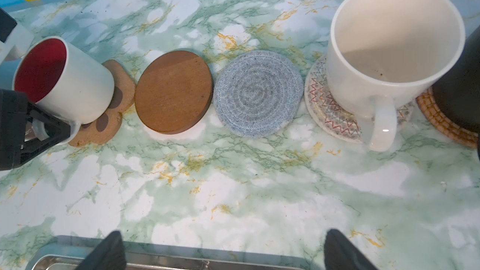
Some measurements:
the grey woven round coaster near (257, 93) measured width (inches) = 4.1
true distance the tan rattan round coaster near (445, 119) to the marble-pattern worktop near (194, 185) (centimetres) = 26.2
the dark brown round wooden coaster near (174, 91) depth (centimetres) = 32.9
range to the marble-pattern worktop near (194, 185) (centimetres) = 28.9
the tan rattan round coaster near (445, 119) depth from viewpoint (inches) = 9.6
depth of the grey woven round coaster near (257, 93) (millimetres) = 301
